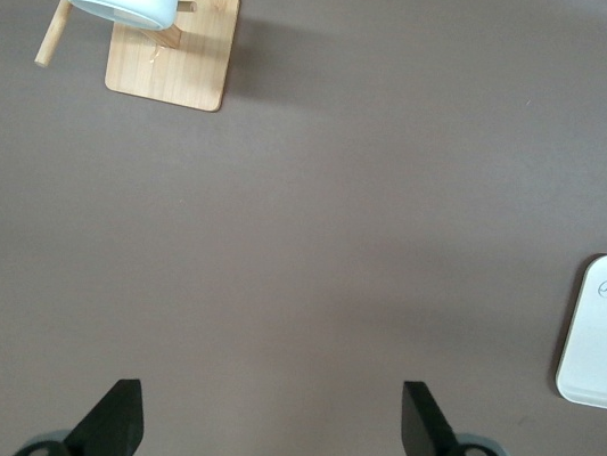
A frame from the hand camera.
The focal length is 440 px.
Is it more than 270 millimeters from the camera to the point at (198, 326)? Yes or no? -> yes
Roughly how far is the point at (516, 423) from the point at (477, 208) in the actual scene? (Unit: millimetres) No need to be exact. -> Roughly 329 millimeters.
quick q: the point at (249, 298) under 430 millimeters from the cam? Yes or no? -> no
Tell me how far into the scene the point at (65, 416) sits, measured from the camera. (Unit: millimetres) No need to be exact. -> The depth is 669 millimeters.
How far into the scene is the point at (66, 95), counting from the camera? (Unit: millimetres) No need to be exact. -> The camera is 613 millimeters from the point at (66, 95).
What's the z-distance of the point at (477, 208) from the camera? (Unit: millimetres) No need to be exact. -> Estimated at 615 millimeters.
